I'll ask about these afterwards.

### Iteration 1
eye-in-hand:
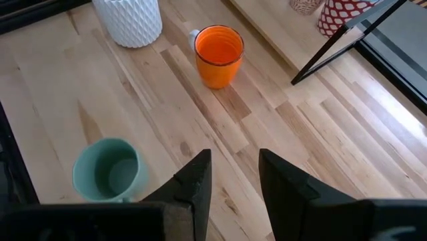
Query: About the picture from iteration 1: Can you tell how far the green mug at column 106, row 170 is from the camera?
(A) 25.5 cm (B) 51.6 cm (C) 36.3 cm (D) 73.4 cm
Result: C
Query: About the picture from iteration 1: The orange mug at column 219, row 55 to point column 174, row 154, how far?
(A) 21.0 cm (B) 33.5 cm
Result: A

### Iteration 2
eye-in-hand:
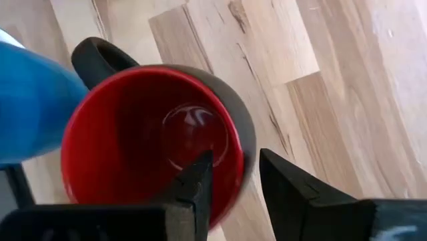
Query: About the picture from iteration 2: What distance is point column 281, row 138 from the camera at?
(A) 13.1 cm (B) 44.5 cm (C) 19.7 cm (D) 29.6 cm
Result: C

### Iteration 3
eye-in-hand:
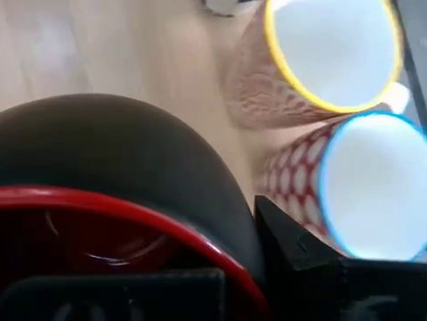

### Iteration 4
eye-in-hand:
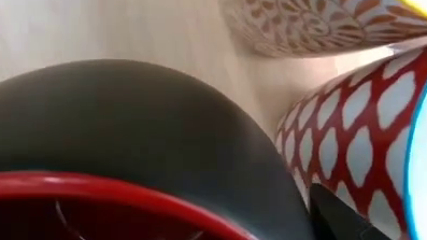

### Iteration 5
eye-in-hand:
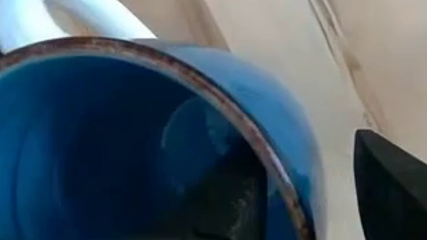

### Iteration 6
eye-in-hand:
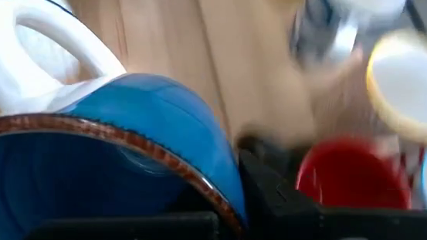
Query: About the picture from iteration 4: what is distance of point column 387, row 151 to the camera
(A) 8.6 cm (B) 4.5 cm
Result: A
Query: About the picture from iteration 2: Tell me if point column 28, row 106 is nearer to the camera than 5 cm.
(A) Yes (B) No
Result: B
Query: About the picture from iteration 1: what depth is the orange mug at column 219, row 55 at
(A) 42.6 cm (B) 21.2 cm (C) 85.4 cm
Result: A
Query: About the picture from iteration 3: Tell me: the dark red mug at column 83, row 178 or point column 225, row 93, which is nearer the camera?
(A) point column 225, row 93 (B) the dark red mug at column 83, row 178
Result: B
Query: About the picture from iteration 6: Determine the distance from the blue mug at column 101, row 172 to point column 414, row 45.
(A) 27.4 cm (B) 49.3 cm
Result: A
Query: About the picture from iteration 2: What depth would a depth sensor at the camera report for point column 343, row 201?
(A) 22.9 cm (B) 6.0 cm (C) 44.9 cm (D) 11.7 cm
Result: B
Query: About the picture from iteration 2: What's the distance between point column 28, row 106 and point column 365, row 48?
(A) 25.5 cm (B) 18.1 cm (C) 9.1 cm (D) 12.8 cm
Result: A
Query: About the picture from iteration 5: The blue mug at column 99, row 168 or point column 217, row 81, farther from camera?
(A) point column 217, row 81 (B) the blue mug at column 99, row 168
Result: B
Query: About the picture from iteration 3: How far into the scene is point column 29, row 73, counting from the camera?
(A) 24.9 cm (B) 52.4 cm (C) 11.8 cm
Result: A
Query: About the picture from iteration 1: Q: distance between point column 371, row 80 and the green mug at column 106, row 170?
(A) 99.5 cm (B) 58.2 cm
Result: B
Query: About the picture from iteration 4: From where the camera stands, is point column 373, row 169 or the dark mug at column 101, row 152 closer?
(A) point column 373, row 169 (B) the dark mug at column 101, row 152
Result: B
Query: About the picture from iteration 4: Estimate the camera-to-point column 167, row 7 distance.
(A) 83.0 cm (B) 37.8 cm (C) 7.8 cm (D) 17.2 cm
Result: D
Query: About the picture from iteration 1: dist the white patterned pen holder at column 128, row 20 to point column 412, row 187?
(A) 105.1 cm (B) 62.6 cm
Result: B
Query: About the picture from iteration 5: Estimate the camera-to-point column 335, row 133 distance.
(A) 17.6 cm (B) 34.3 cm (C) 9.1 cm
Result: A
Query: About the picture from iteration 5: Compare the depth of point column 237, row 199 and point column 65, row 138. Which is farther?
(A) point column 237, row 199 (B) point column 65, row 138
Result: B
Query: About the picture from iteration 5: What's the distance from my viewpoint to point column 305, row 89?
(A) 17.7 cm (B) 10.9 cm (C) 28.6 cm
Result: A
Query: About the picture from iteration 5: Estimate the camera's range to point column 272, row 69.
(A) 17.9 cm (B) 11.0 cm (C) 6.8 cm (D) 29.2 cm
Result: A
